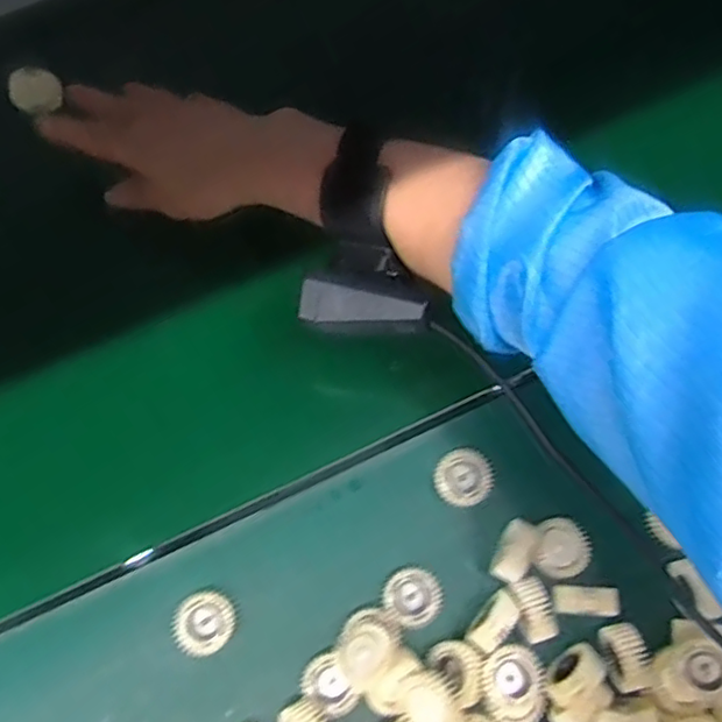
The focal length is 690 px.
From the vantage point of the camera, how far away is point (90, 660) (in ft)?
1.200

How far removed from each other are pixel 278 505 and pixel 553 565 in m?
0.156

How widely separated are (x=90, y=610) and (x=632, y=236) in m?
0.331

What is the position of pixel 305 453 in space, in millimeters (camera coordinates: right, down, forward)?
(-64, 107, 797)

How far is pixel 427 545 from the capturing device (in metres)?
0.386

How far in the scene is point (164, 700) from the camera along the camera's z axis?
1.189 feet

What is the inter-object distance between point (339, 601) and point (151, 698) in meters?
0.109

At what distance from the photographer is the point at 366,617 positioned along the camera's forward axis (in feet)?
1.204

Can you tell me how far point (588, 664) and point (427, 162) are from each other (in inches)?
10.41

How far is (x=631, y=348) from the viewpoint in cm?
26.3

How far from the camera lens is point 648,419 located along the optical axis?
25.7cm

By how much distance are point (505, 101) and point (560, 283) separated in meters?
0.691

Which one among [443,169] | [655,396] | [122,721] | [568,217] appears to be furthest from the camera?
[122,721]

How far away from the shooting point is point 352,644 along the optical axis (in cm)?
34.4

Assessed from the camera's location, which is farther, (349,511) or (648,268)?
(349,511)

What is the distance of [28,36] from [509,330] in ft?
2.933

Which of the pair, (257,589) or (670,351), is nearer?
(670,351)

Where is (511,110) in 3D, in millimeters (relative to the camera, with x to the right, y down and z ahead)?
(199, -332, 911)

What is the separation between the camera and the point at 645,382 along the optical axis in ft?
0.848

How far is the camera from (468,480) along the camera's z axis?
1.282ft

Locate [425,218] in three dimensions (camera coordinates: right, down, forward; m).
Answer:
(0.030, -0.066, 0.319)

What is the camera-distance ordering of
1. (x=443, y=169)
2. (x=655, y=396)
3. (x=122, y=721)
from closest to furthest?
(x=655, y=396), (x=443, y=169), (x=122, y=721)

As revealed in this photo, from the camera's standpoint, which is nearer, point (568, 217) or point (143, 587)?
point (568, 217)
